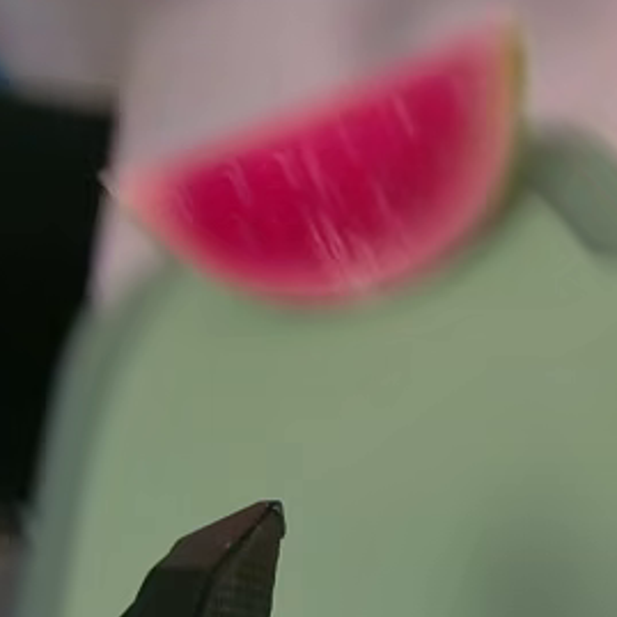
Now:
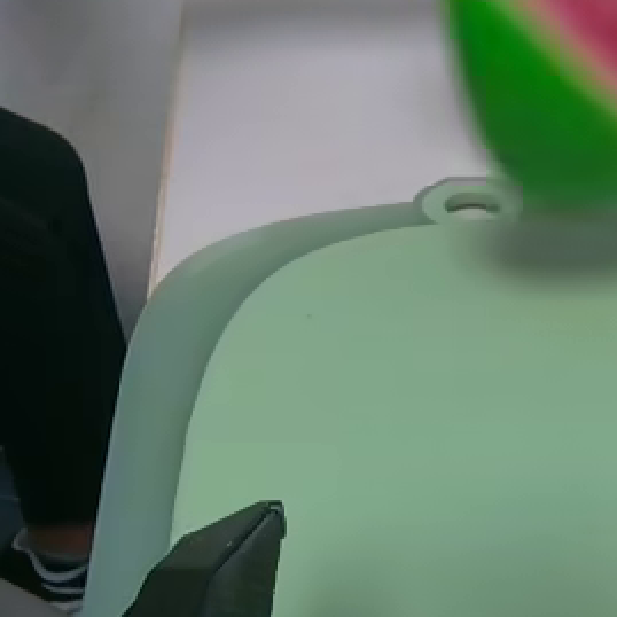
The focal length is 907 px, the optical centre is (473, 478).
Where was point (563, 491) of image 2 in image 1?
[343, 465]
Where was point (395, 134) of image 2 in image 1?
[272, 92]
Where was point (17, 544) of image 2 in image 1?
hidden
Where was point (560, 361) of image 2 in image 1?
[362, 332]
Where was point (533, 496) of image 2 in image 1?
[318, 473]
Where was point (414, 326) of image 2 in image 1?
[248, 322]
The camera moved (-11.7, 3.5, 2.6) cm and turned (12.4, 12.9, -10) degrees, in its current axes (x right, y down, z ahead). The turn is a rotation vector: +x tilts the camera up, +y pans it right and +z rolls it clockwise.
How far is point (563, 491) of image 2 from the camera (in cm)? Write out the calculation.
Match in image 1: (343, 465)
Lens distortion: small
Without the rotation = (343, 465) rotated by (-12.4, -12.9, 10) degrees = (106, 626)
Parallax in x = 106 - 563 = -457 px
Pixels from centre = 106 - 473 = -367 px
Depth = (focal length * move right - pixels from centre * move ahead) / parallax = (907 * (-11.7) - (-367) * 2.6) / (-457) = (-10611.9 - (-954.2)) / (-457) = -9657.7 / (-457) = 21.1 cm
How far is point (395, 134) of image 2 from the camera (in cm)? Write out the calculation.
Match in image 1: (272, 92)
Lens distortion: small
Without the rotation = (272, 92) rotated by (-12.4, -12.9, 10) degrees = (122, 243)
Parallax in x = 122 - 395 = -273 px
Pixels from centre = 122 - 473 = -351 px
Depth = (focal length * move right - pixels from centre * move ahead) / parallax = (907 * (-11.7) - (-351) * 2.6) / (-273) = (-10611.9 - (-912.6)) / (-273) = -9699.3 / (-273) = 35.5 cm
